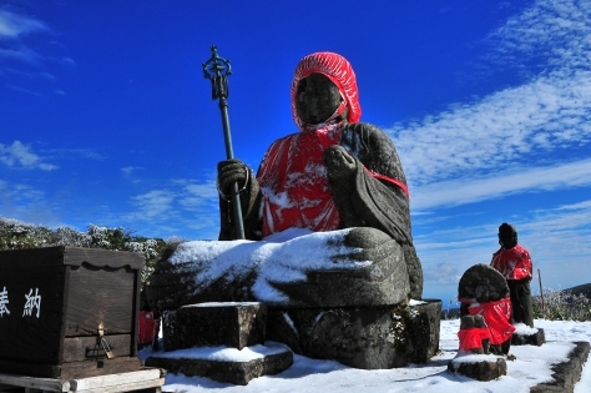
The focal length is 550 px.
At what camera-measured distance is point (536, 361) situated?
154 inches

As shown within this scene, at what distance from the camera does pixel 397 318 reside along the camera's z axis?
12.7 feet

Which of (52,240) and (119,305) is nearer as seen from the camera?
(119,305)

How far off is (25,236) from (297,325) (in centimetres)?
1519

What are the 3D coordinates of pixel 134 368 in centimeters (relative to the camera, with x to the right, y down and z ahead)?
(-82, 87, 285)

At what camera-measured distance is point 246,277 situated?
4051mm

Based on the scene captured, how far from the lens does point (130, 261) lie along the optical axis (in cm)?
291

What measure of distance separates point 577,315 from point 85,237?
13.7 meters

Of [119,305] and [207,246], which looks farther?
[207,246]

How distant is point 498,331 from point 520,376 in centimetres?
58

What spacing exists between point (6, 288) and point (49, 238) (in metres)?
16.9

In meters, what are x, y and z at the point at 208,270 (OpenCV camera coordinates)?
(-0.65, 0.55, 4.17)

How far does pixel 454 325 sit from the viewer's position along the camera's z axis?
351 inches

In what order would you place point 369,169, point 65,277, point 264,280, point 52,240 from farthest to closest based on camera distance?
1. point 52,240
2. point 369,169
3. point 264,280
4. point 65,277

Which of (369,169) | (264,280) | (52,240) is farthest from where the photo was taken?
(52,240)

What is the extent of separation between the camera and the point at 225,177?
496cm

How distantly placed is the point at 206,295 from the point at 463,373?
1.91 metres

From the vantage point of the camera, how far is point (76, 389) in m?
2.45

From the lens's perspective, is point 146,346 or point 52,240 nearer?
point 146,346

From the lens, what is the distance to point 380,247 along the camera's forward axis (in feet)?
12.5

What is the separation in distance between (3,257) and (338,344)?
6.80ft

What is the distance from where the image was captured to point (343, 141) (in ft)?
16.8

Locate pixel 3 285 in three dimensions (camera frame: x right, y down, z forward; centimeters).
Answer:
(-150, 45, 290)
